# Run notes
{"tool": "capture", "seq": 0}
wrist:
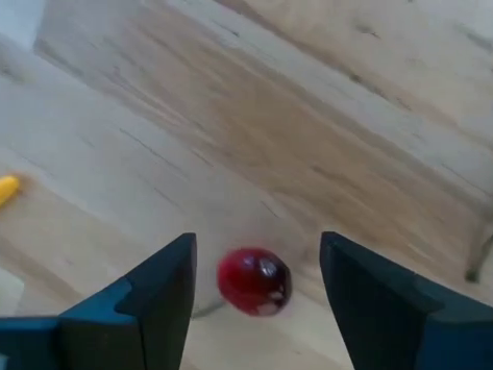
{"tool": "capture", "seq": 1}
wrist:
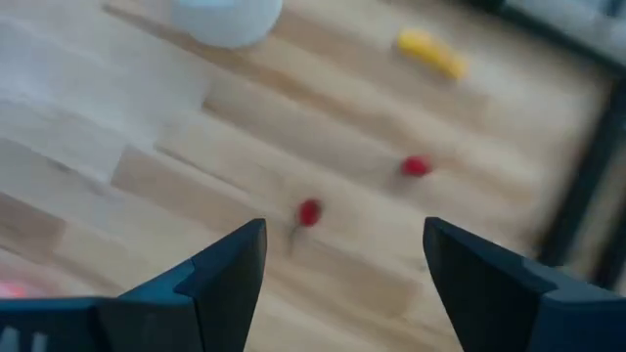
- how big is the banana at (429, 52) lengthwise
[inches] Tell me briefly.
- Somewhere around 2.8 inches.
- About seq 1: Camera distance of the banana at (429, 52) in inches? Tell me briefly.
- About 11.7 inches.
